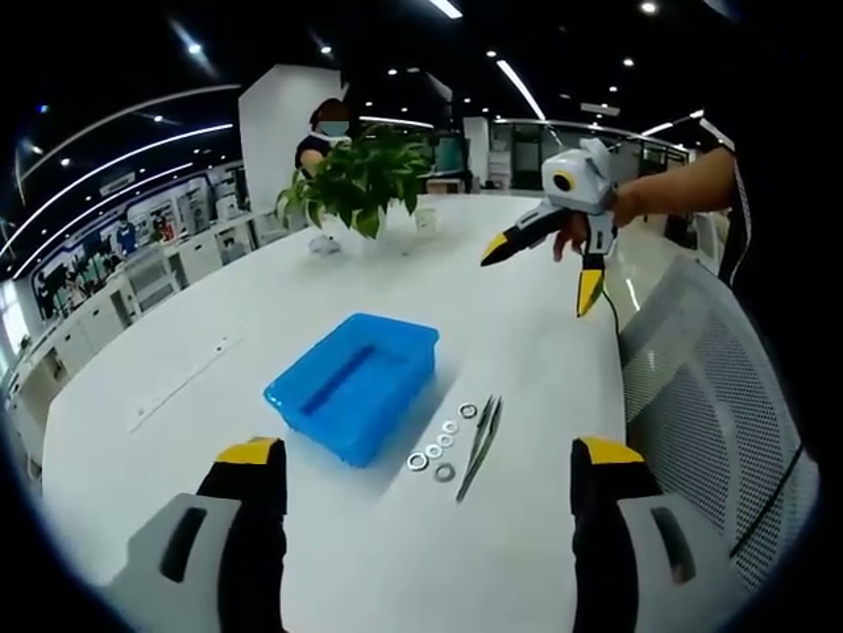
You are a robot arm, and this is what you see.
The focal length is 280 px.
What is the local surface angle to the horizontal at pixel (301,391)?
83°
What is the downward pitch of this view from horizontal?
32°
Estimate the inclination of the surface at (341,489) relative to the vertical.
90°
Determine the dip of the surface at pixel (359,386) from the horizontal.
1°
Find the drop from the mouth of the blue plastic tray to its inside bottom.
49 mm
